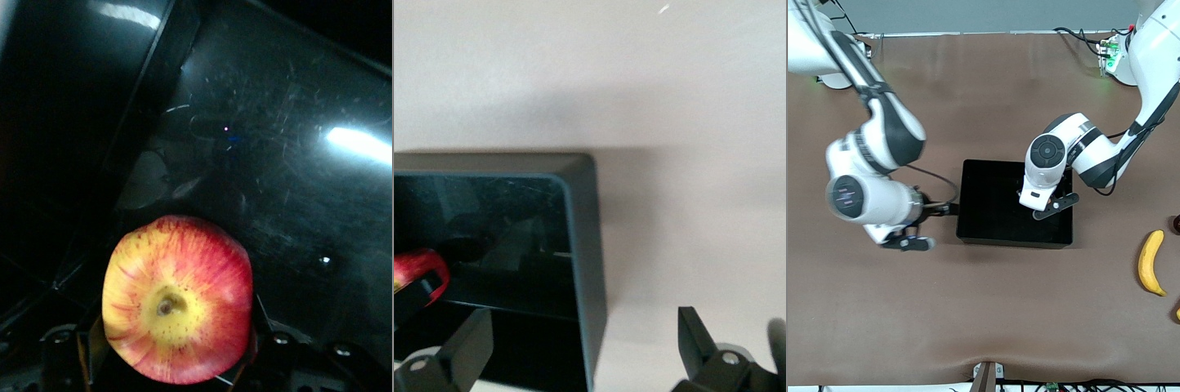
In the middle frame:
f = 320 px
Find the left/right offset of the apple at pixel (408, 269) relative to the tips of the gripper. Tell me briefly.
About 8.4 inches left.
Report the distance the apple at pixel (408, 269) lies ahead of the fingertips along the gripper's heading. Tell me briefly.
Close to 7.5 inches.
